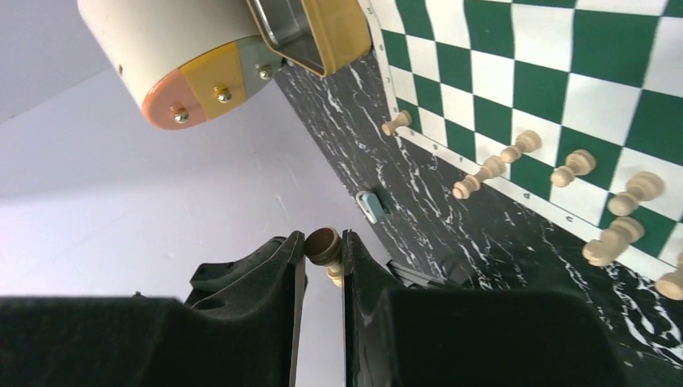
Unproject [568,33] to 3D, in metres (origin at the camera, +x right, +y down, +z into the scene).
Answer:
(0.122, -0.088, 0.186)

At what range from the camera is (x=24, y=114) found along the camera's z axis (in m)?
0.72

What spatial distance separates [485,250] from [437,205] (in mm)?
80

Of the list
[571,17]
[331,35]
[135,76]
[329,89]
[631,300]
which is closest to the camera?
[571,17]

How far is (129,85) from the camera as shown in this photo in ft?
1.57

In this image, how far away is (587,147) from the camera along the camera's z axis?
0.22 meters

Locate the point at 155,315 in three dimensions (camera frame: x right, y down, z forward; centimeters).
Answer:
(-1.7, 1.1, 3.2)

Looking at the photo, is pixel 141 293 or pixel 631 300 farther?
pixel 141 293

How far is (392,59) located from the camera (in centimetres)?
34.3

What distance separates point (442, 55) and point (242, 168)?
0.62 meters

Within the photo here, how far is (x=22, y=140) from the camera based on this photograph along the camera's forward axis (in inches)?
28.13

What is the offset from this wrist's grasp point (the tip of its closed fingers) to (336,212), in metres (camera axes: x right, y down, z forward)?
(-0.006, 0.020, 0.704)

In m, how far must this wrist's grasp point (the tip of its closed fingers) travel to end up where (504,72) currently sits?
0.18

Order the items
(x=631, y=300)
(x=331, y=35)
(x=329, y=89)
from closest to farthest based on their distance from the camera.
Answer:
(x=631, y=300)
(x=331, y=35)
(x=329, y=89)

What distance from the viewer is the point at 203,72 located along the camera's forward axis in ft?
1.55

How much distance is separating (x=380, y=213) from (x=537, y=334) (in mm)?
629

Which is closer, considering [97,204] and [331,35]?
[331,35]

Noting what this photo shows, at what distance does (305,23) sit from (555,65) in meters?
0.36

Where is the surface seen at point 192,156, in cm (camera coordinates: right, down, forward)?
(-33.9, -9.1, 78.7)

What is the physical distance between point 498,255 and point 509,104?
0.20 m

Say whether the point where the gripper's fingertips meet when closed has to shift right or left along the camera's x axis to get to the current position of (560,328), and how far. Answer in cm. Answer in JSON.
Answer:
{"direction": "right", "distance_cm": 2.8}

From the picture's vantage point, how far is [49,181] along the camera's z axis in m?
0.72

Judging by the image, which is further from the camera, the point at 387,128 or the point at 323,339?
the point at 323,339

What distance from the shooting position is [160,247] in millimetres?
767

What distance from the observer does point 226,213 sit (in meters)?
0.80

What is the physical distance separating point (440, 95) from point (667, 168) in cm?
17.1

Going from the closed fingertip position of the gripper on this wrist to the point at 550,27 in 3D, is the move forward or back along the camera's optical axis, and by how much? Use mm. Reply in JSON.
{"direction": "forward", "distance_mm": 43}
